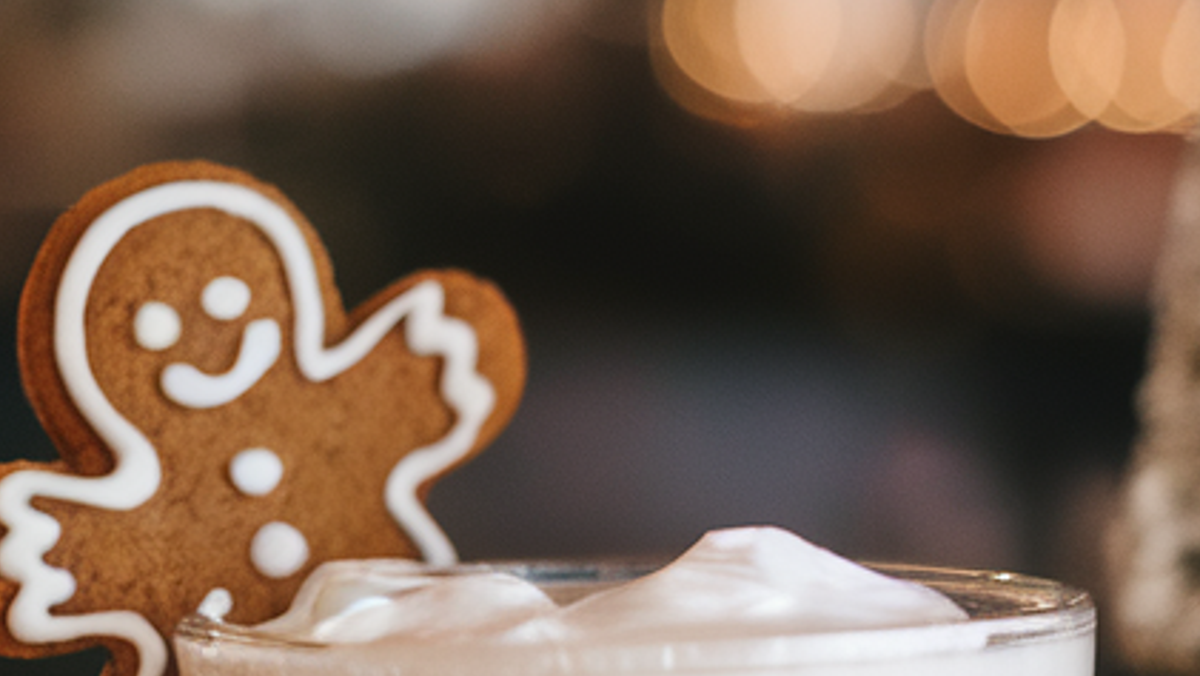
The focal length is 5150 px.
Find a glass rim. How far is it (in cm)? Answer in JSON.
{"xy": [662, 640], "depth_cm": 43.6}
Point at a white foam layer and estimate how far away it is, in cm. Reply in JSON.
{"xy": [642, 657], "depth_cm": 43.3}
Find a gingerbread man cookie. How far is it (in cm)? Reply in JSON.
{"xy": [203, 463], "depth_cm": 49.4}
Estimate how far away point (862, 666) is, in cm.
43.8
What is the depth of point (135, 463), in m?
0.49
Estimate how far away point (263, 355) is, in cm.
49.5
